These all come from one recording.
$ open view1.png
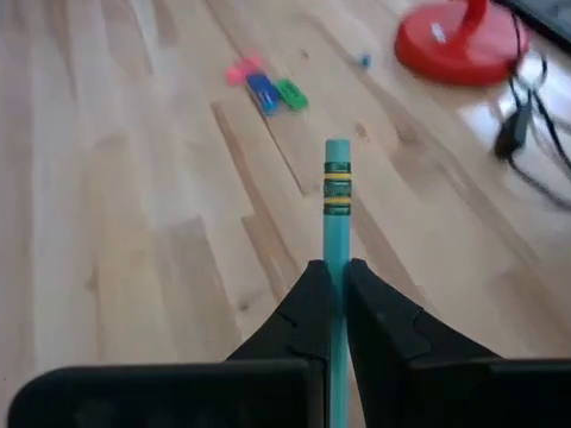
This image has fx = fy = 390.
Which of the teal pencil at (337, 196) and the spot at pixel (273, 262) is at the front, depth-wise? The teal pencil at (337, 196).
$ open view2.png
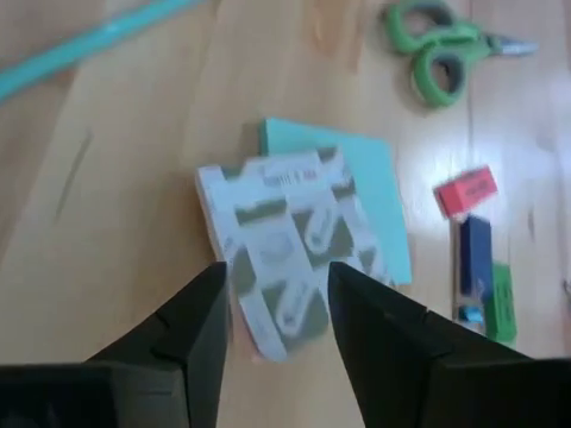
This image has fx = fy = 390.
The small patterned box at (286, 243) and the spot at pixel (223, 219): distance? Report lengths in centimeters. 2.8 cm.
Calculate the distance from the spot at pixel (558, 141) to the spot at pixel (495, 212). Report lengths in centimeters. 12.7 cm.
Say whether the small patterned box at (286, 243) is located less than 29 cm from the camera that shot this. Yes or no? Yes.
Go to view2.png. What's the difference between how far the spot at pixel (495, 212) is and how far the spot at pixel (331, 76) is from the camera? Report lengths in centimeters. 5.9 cm.
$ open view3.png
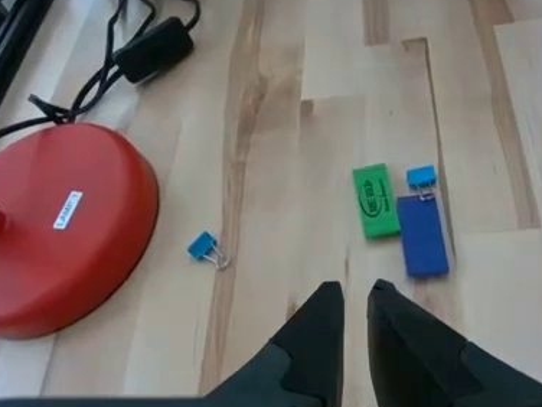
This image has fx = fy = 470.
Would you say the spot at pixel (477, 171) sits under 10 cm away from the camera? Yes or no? No.
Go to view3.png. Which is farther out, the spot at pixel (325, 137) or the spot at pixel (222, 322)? The spot at pixel (325, 137).
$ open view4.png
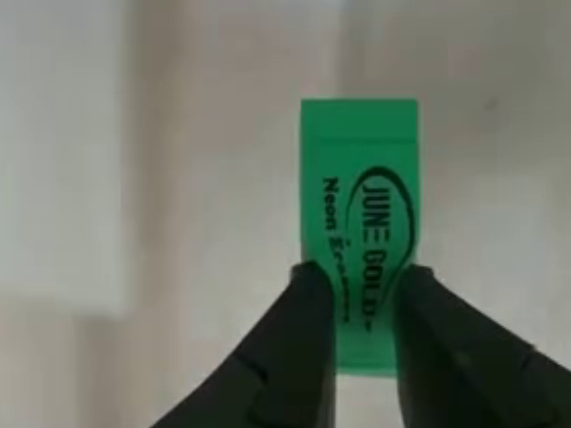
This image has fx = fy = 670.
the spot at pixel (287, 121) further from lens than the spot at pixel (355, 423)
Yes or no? No.
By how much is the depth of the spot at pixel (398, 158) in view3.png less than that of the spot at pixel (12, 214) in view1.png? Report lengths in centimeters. 7.7 cm.
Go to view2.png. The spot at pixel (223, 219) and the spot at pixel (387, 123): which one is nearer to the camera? The spot at pixel (223, 219).
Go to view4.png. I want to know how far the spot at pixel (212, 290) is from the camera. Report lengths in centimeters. 15.4 cm.
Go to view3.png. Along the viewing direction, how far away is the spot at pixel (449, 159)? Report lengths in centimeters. 26.0 cm.
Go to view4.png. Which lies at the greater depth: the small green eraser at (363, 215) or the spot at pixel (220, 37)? The spot at pixel (220, 37).
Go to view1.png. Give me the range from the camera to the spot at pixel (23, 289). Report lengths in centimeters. 30.4 cm.
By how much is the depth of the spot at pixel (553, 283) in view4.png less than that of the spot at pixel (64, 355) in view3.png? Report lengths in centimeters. 13.4 cm.
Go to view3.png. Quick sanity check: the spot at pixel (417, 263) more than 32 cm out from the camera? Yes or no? No.
